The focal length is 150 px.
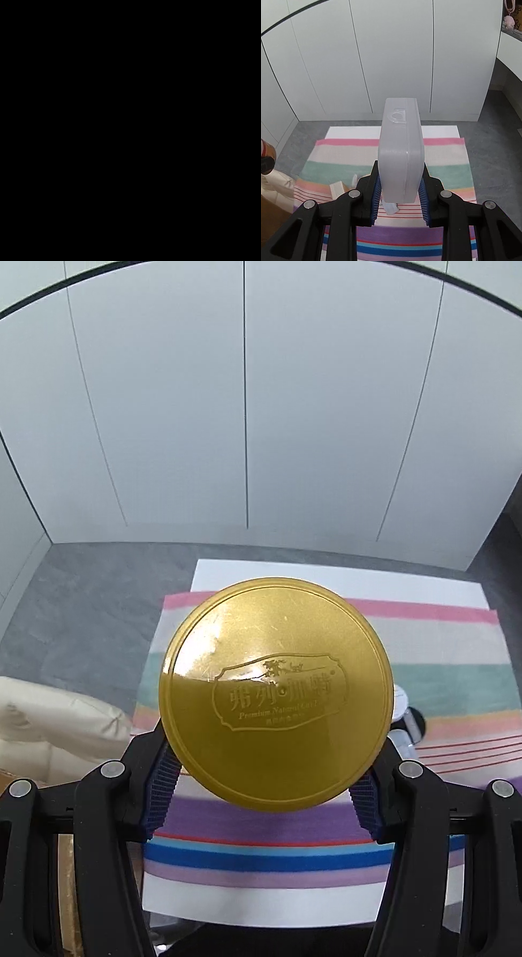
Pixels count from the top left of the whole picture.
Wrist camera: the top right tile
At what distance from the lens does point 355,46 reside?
2.706 feet

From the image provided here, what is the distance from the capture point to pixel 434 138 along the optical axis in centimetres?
53.2

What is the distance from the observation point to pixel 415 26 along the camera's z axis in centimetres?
69.2

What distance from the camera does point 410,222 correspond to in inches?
13.65

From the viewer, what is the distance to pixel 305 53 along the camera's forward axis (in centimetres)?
86.3

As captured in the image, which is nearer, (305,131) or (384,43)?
(384,43)

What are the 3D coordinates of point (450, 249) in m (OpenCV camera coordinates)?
(0.021, 0.045, 0.040)

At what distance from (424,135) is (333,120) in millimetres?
1078

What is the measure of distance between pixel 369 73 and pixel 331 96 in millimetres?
408

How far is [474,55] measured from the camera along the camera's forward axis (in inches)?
29.49

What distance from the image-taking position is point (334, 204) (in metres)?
0.073

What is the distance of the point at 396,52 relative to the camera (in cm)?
83.3

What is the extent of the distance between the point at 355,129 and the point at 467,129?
3.007 feet

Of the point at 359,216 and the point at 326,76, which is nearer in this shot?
the point at 359,216

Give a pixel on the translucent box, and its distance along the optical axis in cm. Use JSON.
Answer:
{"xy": [400, 153], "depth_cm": 8.7}

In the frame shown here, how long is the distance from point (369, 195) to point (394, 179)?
23mm

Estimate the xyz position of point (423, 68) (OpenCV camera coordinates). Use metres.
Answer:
(0.202, -0.399, 0.891)

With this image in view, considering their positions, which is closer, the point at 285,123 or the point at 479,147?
the point at 479,147
